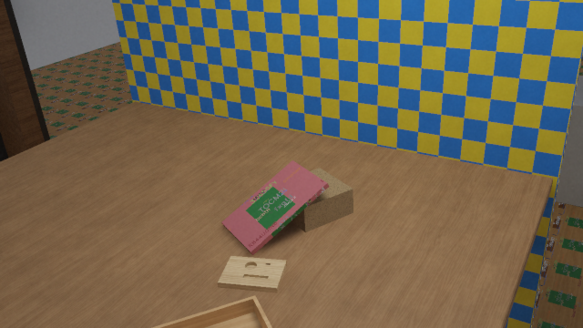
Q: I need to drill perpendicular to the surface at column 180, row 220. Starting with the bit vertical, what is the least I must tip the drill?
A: 0 degrees
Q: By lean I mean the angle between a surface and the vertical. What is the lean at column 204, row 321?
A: 0 degrees
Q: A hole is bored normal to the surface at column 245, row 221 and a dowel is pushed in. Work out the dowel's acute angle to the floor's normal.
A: 26 degrees
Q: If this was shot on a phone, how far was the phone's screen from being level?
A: 63 degrees
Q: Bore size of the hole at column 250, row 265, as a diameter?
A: 2.0 cm
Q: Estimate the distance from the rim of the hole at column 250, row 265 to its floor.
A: 0.7 cm
